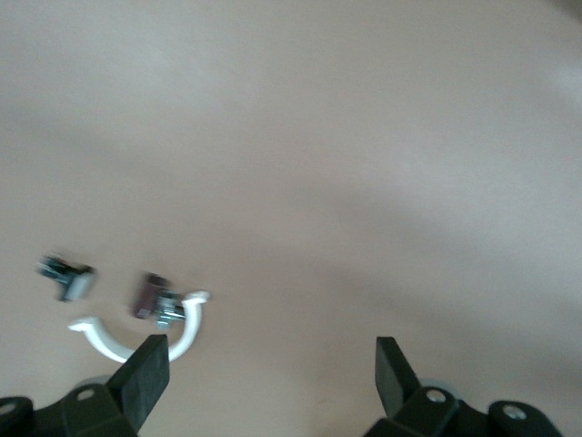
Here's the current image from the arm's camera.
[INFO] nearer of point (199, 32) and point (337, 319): point (199, 32)
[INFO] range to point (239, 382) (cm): 57
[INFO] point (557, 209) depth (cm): 52
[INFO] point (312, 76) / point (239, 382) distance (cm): 47
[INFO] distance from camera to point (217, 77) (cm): 45
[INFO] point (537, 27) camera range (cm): 45
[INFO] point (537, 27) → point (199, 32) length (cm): 44
